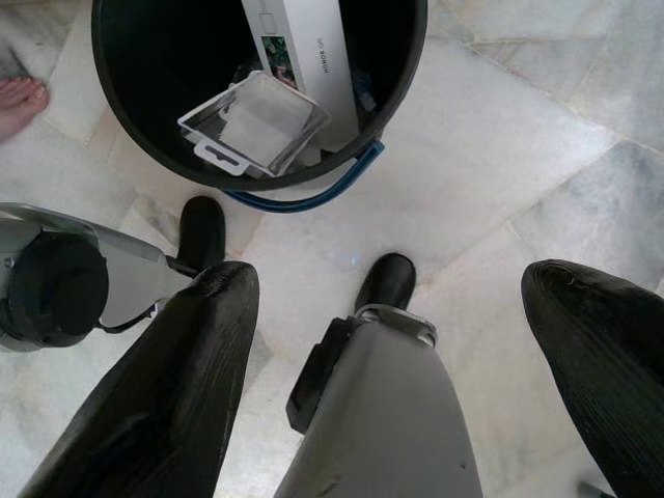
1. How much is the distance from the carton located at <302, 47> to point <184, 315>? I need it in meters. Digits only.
0.442
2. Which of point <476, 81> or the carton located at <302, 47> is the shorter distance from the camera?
carton located at <302, 47>
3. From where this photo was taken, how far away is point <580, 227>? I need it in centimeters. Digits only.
58.1
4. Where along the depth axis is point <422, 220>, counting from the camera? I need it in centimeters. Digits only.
60.4
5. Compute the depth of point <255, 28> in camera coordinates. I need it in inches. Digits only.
18.0
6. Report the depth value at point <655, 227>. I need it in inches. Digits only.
22.5
